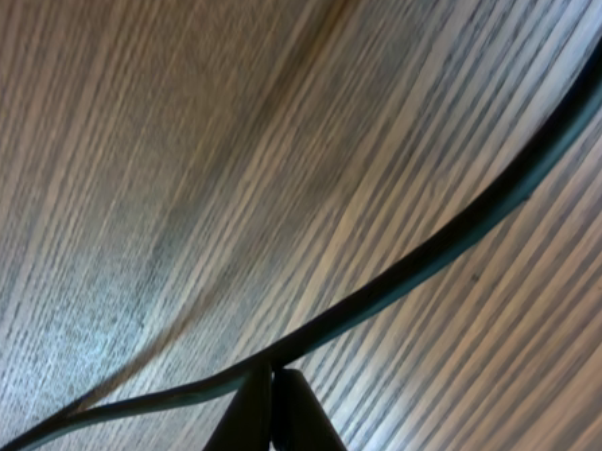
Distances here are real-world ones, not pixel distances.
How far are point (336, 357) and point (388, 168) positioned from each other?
6.9cm

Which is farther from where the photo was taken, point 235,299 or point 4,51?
point 235,299

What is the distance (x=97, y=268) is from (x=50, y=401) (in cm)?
6.0

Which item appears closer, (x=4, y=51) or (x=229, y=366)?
(x=4, y=51)

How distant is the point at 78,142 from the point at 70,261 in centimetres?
3.9

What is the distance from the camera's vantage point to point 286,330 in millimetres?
151

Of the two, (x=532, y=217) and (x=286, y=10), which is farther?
(x=532, y=217)

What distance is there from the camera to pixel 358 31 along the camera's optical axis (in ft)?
0.394

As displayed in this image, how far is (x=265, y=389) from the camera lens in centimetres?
7.9

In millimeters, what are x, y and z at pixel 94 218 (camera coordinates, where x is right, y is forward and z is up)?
(-64, 133, 2)

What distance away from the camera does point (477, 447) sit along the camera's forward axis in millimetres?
175

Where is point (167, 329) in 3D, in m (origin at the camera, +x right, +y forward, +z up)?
(-0.046, 0.148, -0.036)

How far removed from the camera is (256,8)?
116 millimetres

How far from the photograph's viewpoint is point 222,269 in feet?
0.465

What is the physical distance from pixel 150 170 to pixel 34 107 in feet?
0.120

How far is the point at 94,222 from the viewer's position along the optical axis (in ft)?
0.437

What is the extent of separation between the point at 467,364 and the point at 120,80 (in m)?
0.149

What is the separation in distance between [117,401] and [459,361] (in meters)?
0.126

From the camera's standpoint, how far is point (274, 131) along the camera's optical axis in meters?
0.127

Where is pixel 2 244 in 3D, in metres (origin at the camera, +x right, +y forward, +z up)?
(-0.095, 0.133, -0.006)

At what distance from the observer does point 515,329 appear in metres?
0.157
